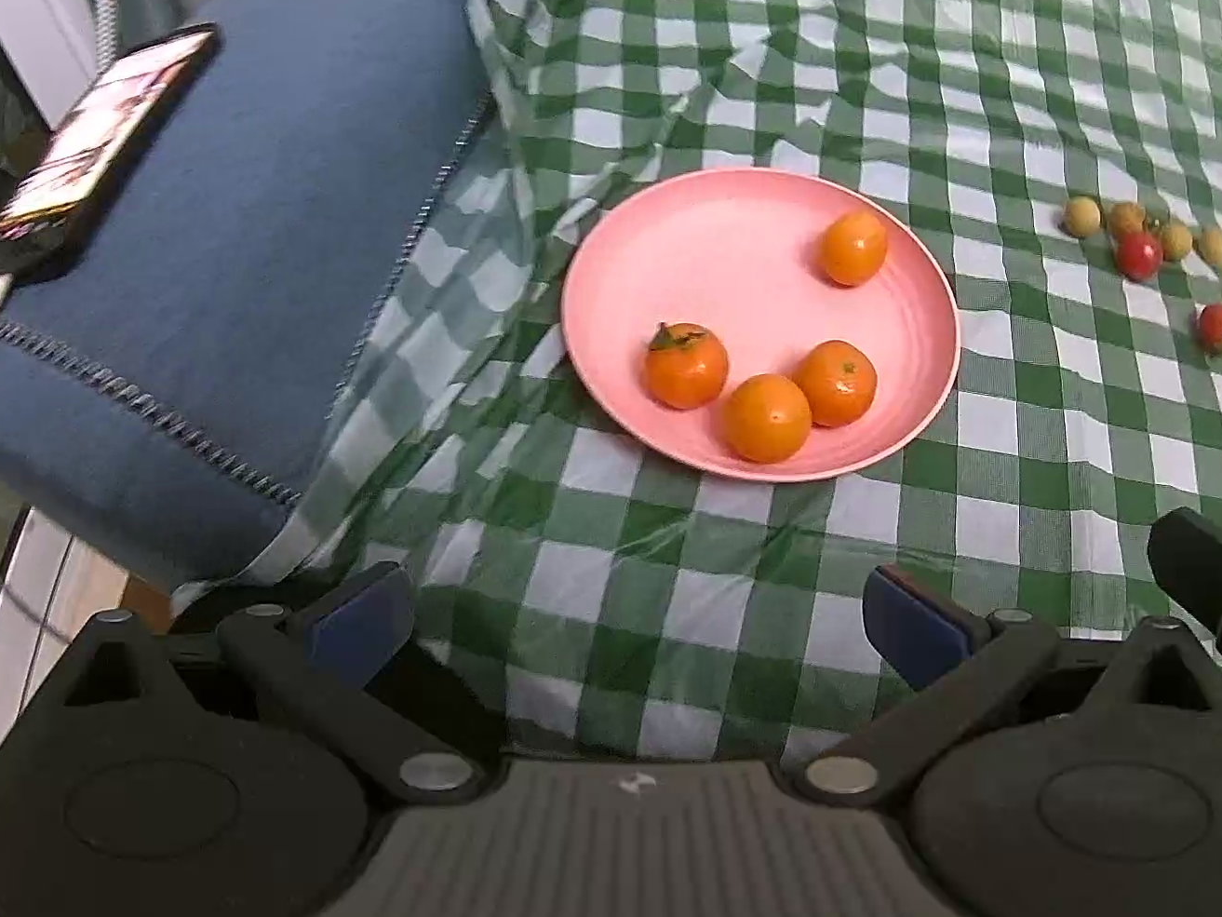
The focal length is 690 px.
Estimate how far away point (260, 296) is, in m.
0.24
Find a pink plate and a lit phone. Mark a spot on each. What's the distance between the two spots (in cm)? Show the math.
Pink plate: at (718, 247), depth ≈ 37.6 cm
Lit phone: at (99, 140), depth ≈ 21.1 cm
Gap in the image plane ≈ 27.5 cm
Depth gap = 37.6 - 21.1 = 16.5 cm
Total distance = √(gap in the image plane² + depth gap²) = √(27.5² + 16.5²) = 32.1 cm
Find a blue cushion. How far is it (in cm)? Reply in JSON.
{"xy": [271, 172], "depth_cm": 25.1}
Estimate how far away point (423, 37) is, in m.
0.33
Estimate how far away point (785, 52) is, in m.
0.47
